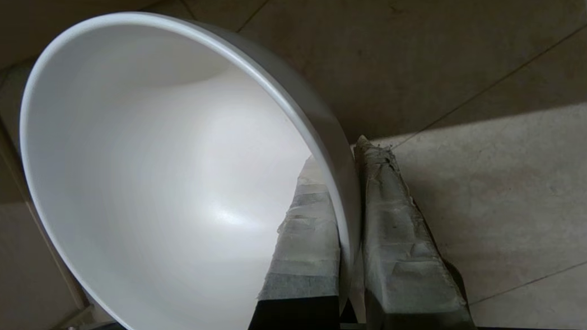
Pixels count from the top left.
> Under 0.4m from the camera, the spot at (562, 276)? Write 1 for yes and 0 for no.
0
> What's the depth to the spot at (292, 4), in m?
Roughly 0.614m from the viewpoint.
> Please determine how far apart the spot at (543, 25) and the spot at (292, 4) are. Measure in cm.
37.9cm or so.
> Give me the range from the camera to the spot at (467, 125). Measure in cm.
56.6cm from the camera.
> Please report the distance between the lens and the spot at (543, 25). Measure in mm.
The depth is 485mm.
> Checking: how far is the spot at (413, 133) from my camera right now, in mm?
The depth is 603mm.
